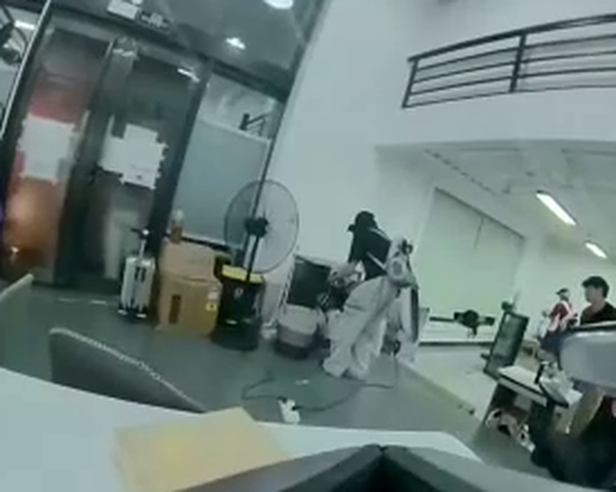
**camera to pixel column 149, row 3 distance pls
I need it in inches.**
116 inches.

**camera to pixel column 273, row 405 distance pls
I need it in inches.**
84 inches.

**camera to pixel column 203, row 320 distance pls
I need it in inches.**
117 inches.

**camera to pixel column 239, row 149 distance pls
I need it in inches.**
143 inches.

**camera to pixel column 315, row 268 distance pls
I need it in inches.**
133 inches.

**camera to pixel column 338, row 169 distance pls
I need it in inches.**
150 inches.

